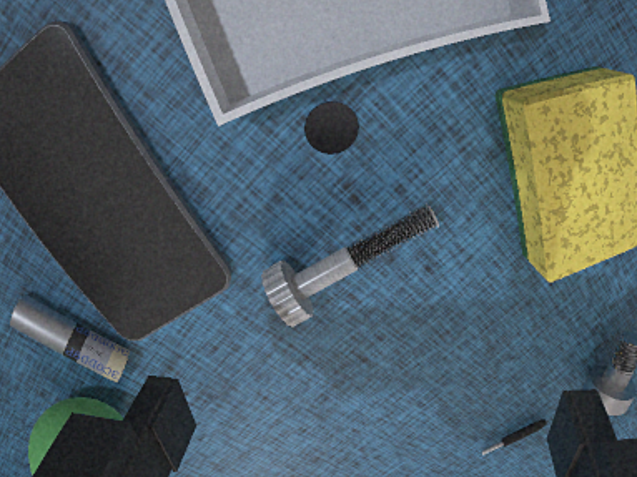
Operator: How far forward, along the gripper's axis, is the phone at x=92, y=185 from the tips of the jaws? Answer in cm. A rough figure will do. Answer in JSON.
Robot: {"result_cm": 7}
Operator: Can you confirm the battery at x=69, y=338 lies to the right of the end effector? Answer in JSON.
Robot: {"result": false}
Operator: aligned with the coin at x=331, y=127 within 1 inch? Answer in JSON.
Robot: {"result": false}
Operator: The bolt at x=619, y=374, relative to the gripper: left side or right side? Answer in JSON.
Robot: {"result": "right"}
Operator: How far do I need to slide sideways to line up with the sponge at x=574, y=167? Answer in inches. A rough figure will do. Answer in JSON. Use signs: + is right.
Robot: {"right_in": 3}
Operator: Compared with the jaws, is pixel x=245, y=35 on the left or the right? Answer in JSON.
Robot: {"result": "left"}
